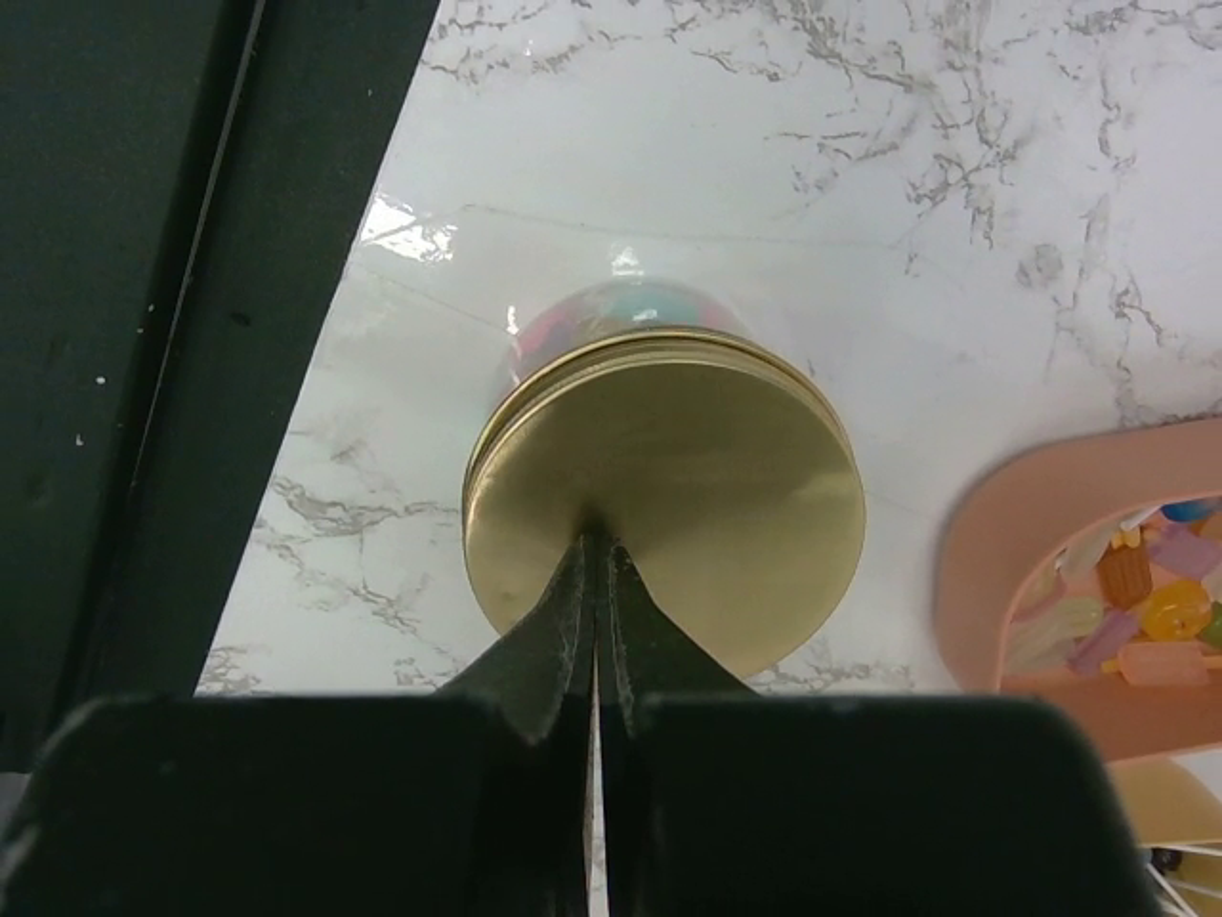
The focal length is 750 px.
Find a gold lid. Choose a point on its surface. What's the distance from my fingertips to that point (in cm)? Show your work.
Where the fingertips would meet: pixel (598, 564), depth ≈ 14.9 cm
Gold lid: pixel (684, 438), depth ≈ 14.1 cm
Ahead = object depth - fingertip depth = 14.1 - 14.9 = -0.8 cm
Right of the fingertips ≈ 1.6 cm
Down from the fingertips ≈ -2.5 cm
Distance = √(ahead² + right² + down²) = √((-0.8)² + 1.6² + (-2.5)²) = 3.1 cm
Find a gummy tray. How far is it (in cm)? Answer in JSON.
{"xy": [1062, 488], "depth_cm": 20.7}
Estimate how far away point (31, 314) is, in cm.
18.3
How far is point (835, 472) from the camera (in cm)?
14.6
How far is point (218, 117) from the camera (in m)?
0.174
